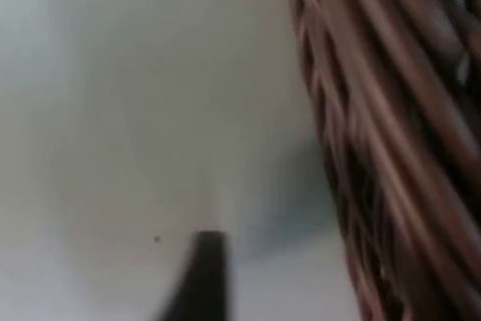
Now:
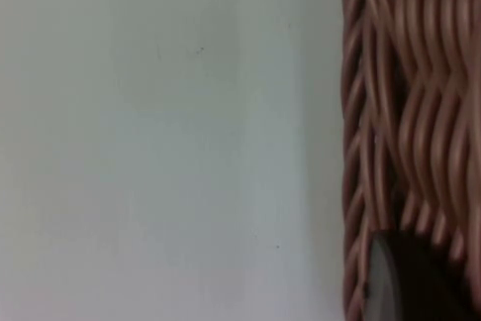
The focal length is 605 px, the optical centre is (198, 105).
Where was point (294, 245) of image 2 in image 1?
out of view
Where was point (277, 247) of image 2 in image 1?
out of view
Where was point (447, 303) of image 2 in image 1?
on the gripper
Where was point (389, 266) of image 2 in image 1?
on the gripper
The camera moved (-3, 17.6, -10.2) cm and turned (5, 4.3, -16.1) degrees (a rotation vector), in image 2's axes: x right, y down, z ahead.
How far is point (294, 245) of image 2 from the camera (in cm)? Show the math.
Same point in image 1: out of view, so can't triangulate
Depth ≈ 26.8 cm
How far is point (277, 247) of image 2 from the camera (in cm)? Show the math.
Same point in image 1: out of view, so can't triangulate
Depth ≈ 26.5 cm
